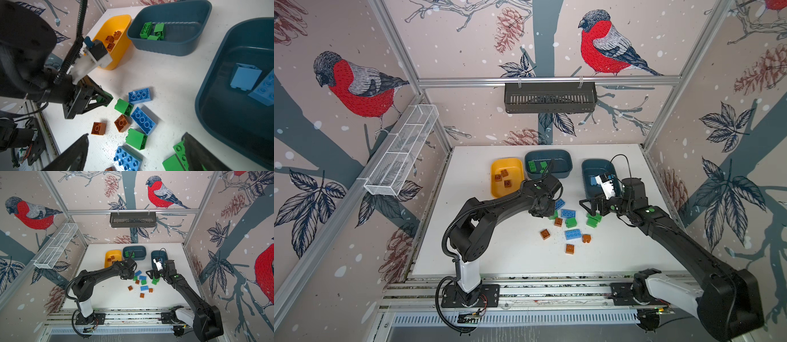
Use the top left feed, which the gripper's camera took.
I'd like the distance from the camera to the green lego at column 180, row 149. The camera is 18.8 cm from the green lego at column 180, row 149.
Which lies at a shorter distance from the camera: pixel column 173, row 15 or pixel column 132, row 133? The nearer one is pixel column 132, row 133.
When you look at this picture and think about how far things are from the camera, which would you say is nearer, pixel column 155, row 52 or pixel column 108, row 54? The nearer one is pixel column 108, row 54.
